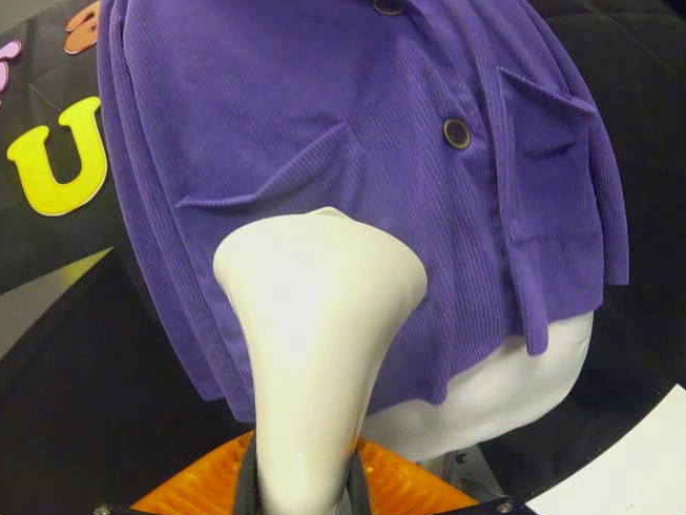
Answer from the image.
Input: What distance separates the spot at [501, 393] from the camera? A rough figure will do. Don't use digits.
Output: two hundred fifty-four millimetres
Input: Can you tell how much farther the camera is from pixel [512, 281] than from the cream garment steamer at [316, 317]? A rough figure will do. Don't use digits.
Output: one hundred millimetres
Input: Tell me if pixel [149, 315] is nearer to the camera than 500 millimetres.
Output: yep
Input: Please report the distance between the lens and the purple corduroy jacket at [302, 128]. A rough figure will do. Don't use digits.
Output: two hundred five millimetres
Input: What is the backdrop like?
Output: Black fabric with colourful letters
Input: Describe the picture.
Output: A gripper holds a cream, flared object in front of a purple corduroy jacket on a white form, with a yellow letter U on the black background.
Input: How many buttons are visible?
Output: Two buttons are visible.
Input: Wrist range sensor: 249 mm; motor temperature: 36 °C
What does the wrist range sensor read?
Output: The wrist range sensor reads 249 mm.
